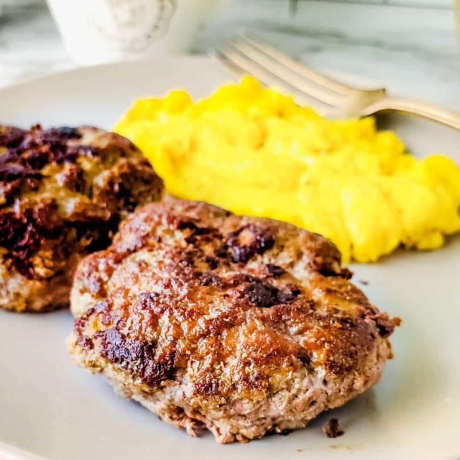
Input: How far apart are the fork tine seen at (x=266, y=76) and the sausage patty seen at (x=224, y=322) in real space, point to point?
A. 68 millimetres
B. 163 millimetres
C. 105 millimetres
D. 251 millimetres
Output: B
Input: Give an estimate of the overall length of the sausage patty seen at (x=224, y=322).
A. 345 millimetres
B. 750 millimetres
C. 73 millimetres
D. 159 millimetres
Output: C
